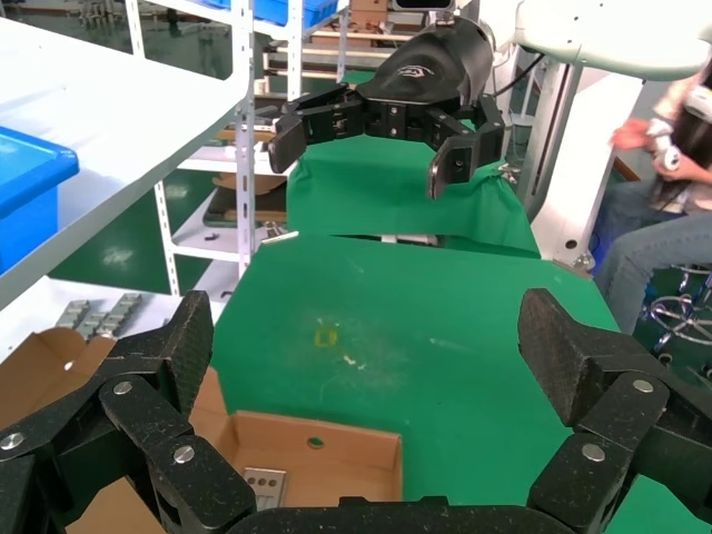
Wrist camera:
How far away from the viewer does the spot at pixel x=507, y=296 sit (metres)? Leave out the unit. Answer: 0.78
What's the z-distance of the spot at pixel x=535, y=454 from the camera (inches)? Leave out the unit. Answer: 21
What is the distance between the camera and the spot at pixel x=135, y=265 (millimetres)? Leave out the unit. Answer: 2083
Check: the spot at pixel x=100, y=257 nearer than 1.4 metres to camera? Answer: Nope
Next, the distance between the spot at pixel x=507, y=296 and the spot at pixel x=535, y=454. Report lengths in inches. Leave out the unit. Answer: 12
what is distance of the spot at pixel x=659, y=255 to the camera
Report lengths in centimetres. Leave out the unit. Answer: 162
